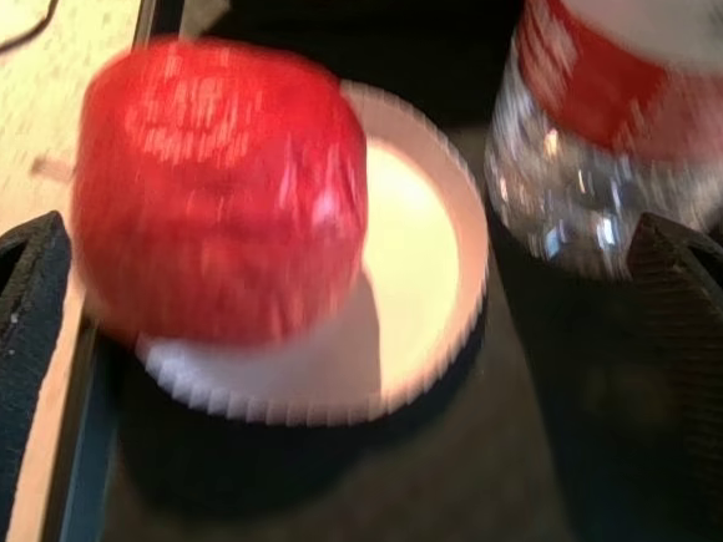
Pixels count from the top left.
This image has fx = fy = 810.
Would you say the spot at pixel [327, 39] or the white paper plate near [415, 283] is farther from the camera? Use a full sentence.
As for the spot at pixel [327, 39] and the white paper plate near [415, 283], the farther away is the spot at pixel [327, 39].
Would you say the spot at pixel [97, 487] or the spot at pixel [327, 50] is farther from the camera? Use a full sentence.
As for the spot at pixel [97, 487] and the spot at pixel [327, 50], the farther away is the spot at pixel [327, 50].
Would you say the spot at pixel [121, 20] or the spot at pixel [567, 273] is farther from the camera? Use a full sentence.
As for the spot at pixel [121, 20] and the spot at pixel [567, 273], the farther away is the spot at pixel [121, 20].
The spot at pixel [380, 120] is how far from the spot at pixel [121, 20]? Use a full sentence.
Taking depth into account, the spot at pixel [121, 20] and the spot at pixel [380, 120] are 11.9cm apart.
